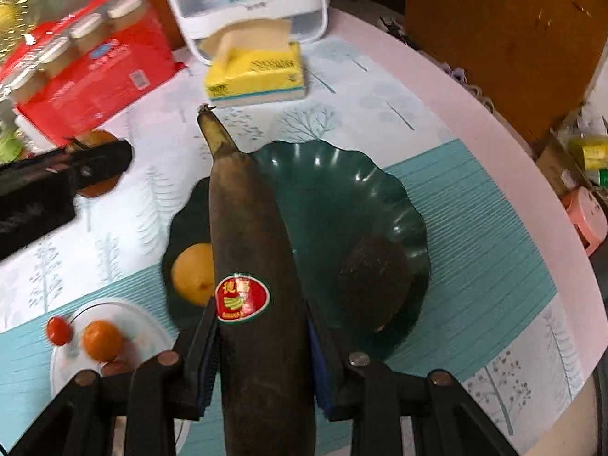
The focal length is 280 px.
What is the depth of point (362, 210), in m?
0.253
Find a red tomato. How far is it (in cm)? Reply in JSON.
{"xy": [59, 329], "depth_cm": 24.8}
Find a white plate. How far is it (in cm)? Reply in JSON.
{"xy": [142, 320], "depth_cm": 25.7}
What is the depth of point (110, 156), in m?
0.120
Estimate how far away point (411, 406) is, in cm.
6.0
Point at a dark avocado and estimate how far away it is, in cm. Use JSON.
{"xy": [374, 279], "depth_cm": 18.0}
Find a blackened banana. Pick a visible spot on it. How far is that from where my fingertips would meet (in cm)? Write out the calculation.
Where the fingertips would meet: at (265, 308), depth ≈ 12.9 cm
Blackened banana: at (257, 284), depth ≈ 9.6 cm
Ahead = object depth − fingertip depth = 9.6 − 12.9 = -3.3 cm
Right of the fingertips ≈ -0.3 cm
Down from the fingertips ≈ -1.8 cm
Total distance = √(ahead² + right² + down²) = √((-3.3)² + (-0.3)² + (-1.8)²) = 3.8 cm
